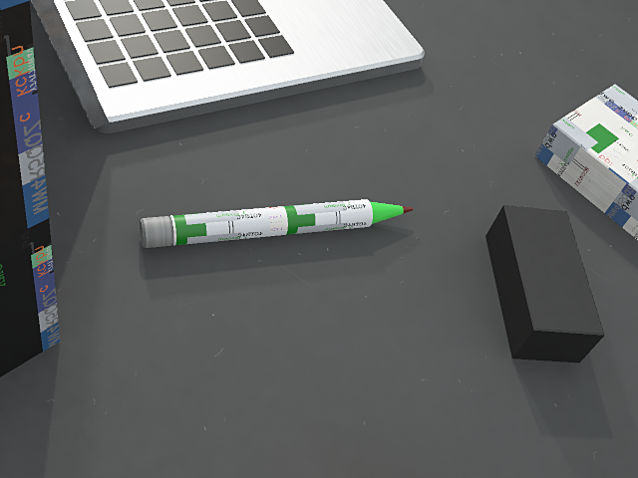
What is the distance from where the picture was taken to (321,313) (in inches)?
14.94

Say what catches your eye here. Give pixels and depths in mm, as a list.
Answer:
- marker (263, 222): 390 mm

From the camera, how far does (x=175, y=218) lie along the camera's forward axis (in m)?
0.379

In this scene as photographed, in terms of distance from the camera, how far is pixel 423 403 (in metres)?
0.360

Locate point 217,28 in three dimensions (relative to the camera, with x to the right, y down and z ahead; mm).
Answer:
(-59, -123, 473)

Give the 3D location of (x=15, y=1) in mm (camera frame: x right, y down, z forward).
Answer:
(-78, -61, 208)

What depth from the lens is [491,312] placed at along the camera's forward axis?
400 millimetres

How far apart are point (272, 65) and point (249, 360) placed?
18.6 centimetres

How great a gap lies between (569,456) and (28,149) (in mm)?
260

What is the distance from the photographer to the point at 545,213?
411 mm

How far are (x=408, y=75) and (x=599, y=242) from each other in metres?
0.154

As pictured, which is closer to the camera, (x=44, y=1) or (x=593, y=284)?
(x=44, y=1)

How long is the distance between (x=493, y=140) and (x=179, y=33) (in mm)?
193

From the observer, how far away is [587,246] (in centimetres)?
44.1

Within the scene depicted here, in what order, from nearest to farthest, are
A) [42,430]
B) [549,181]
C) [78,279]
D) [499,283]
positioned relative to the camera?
1. [42,430]
2. [78,279]
3. [499,283]
4. [549,181]

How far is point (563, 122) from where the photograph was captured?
459 millimetres

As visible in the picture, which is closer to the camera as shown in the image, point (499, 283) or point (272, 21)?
point (499, 283)

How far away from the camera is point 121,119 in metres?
0.416
